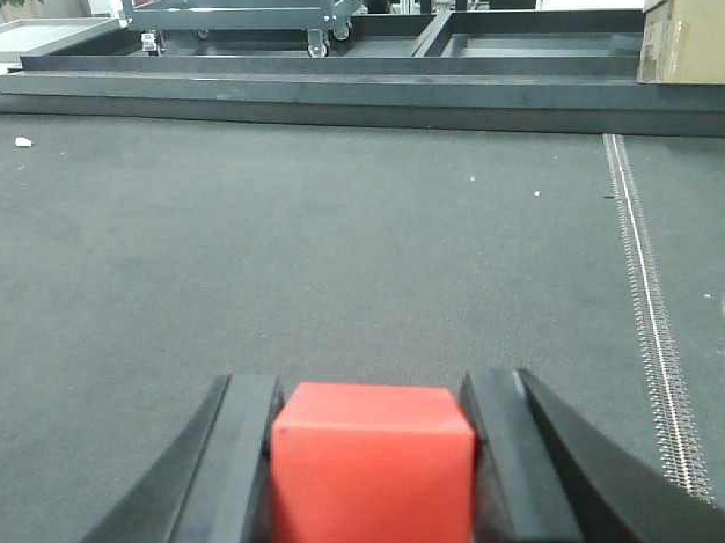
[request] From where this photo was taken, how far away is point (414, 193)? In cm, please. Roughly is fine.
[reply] Approx. 78 cm.
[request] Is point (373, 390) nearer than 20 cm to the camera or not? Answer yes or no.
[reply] Yes.
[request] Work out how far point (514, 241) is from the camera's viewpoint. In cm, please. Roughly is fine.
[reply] Approx. 67 cm.
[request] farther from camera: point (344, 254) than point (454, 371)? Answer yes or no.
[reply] Yes.
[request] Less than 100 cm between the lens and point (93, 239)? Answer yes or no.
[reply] Yes.
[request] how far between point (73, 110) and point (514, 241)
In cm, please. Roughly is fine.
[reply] Approx. 92 cm.
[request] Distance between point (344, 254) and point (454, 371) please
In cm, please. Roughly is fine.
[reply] Approx. 22 cm.
